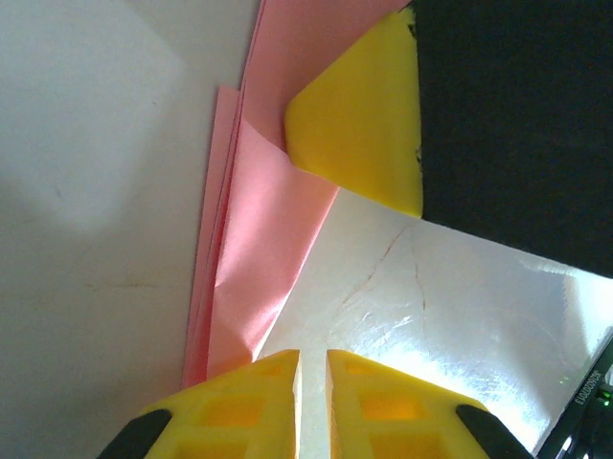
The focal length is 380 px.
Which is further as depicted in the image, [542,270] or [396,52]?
[542,270]

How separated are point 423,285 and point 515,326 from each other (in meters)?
0.10

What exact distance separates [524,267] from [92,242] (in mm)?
203

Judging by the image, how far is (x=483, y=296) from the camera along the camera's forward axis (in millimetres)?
176

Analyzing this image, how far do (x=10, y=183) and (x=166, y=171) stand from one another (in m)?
0.03

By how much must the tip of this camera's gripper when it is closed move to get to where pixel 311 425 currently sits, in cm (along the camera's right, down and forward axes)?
(0.0, 2.7, 2.5)

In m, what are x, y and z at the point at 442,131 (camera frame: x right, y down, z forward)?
(0.022, -0.016, 0.062)

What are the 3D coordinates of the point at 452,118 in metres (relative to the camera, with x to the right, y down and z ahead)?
(0.024, -0.018, 0.061)

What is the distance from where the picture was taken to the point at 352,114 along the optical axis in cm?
7.2

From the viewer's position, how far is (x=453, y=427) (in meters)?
0.06

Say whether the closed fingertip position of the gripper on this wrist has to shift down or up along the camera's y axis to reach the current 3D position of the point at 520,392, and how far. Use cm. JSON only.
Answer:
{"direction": "down", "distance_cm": 6.7}

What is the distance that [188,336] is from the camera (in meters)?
0.09

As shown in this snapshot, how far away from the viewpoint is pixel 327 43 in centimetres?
9.6

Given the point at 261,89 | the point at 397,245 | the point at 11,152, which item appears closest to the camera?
the point at 11,152

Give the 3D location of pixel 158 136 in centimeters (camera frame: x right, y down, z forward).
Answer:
(-3.0, -1.9, 7.5)

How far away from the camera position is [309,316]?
110mm

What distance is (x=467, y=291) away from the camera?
0.17 metres

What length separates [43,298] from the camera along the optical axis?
0.07 m

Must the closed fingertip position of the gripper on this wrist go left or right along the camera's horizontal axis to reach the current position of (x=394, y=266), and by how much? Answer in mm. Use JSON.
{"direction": "right", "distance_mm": 28}

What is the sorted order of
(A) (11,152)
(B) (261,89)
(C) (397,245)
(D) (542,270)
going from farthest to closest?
(D) (542,270), (C) (397,245), (B) (261,89), (A) (11,152)

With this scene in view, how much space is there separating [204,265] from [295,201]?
0.03 meters

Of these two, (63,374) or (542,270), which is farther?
(542,270)

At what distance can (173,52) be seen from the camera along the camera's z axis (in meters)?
0.07

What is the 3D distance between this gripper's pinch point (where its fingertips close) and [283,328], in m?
0.01

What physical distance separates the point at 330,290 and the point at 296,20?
0.07m

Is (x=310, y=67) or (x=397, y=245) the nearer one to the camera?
(x=310, y=67)

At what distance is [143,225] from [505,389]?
0.728 ft
